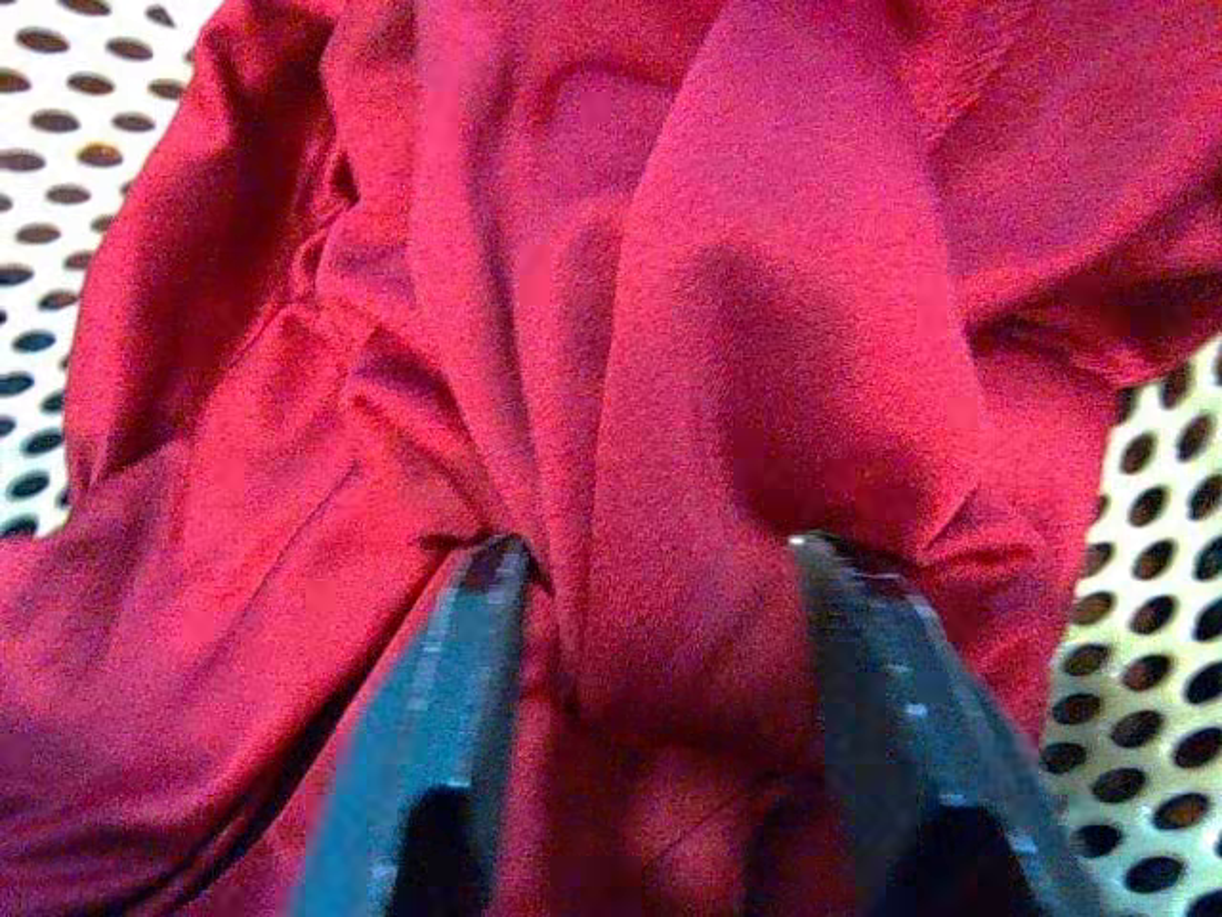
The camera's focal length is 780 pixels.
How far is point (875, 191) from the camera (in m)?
0.086
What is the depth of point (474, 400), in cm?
10.0
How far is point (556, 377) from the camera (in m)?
0.092
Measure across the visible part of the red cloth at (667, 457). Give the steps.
Real span ~ 16.5 cm
Edge pixels: (69, 457), (1100, 457)
Span in pixels = 1100 - 69 = 1031 px
